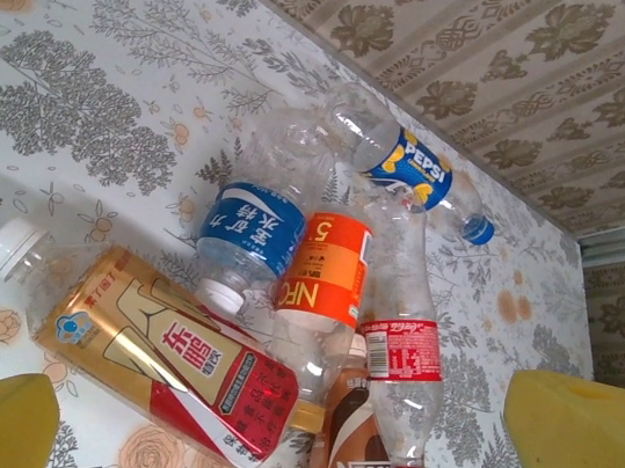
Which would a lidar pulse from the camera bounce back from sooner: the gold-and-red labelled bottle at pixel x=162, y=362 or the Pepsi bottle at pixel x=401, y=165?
the gold-and-red labelled bottle
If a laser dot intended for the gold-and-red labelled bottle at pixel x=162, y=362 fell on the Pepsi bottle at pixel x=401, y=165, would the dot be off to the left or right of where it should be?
right
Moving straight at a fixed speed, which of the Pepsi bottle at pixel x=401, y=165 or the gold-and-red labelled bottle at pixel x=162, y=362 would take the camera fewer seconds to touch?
the gold-and-red labelled bottle
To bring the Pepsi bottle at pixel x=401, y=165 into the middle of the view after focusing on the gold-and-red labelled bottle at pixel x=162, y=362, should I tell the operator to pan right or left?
right
